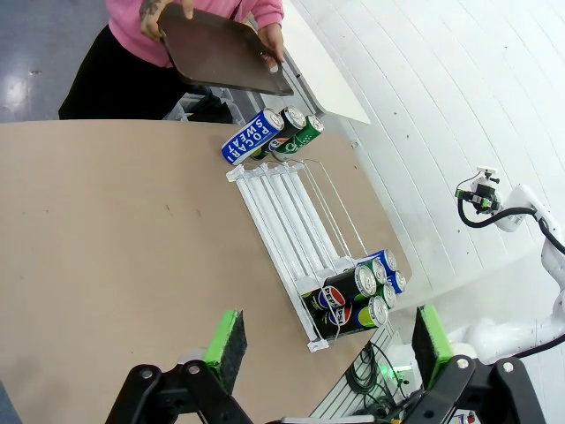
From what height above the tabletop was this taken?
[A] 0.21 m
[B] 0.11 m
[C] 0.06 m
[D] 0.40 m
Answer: [D]
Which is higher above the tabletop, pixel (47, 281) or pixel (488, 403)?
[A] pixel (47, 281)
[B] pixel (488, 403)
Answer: [B]
